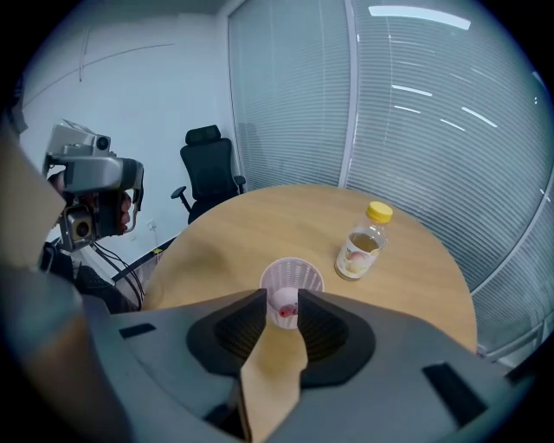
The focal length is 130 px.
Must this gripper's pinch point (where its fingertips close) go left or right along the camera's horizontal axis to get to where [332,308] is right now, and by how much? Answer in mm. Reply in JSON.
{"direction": "right", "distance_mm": 40}

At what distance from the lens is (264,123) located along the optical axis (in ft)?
2.87

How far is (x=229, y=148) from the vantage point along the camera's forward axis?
1206mm

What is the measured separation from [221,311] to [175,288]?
0.29 metres

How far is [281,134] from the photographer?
0.83 m

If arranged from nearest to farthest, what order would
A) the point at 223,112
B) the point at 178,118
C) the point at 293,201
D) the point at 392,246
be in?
the point at 392,246 < the point at 293,201 < the point at 178,118 < the point at 223,112

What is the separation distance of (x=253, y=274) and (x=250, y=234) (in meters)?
0.14

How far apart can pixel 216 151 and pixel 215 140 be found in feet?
0.42

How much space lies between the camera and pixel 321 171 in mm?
783

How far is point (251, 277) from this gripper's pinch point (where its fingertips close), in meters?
0.19

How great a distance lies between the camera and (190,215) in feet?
3.49

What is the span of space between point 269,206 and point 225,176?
103.3 centimetres

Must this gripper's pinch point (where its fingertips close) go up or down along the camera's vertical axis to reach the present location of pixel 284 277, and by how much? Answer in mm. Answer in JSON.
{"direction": "down", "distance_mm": 39}

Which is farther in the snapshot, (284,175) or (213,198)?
(213,198)

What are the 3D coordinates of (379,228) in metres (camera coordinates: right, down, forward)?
(0.165, 0.008, 0.184)

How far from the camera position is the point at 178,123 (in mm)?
898

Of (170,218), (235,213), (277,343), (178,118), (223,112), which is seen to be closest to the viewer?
(277,343)

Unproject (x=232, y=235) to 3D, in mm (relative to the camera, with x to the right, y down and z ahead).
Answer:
(-143, 37, 388)

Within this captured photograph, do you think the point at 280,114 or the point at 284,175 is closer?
the point at 280,114

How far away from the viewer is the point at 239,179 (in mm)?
1129

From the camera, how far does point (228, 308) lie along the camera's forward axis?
69 mm

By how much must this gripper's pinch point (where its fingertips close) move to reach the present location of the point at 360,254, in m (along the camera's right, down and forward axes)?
(0.152, 0.002, 0.100)

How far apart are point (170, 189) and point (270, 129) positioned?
3.907 feet

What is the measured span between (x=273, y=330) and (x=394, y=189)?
0.78m

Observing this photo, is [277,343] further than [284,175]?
No

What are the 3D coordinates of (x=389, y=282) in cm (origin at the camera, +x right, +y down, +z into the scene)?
(26.8, 14.2, 24.4)

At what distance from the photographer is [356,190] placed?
0.69 metres
